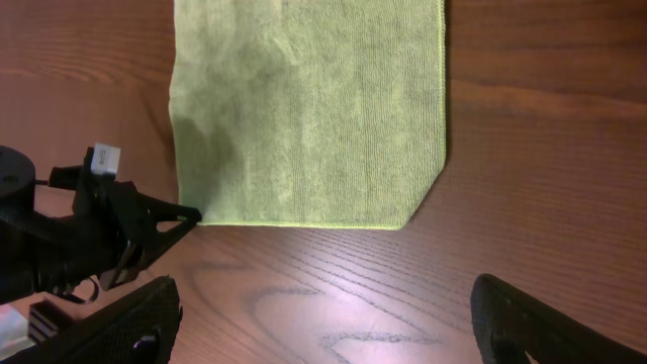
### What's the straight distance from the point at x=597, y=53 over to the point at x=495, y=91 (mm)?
About 61 millimeters.

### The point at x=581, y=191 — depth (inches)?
Somewhere near 8.5 inches.

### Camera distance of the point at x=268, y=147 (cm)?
Maybe 33.6 centimeters.

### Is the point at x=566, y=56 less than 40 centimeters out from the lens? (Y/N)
Y

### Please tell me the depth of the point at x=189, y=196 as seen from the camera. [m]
Close to 0.391 meters.

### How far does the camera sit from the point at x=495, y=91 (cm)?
23.8 centimeters, roughly.

